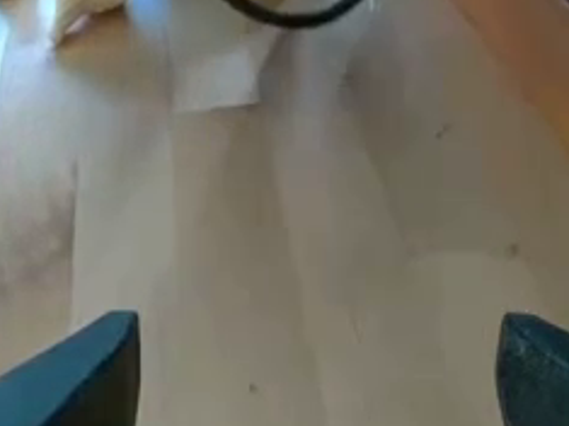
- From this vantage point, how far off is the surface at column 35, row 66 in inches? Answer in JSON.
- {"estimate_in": 17.0}
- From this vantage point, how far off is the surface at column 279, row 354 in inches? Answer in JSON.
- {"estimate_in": 11.7}
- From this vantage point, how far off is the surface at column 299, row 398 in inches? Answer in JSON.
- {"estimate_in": 11.2}
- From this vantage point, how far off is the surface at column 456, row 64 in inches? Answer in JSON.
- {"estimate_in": 16.5}
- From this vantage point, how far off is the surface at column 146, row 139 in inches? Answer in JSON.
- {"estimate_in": 15.2}
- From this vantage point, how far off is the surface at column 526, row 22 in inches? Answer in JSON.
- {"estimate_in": 14.9}
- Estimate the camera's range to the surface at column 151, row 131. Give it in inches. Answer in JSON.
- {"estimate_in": 15.4}
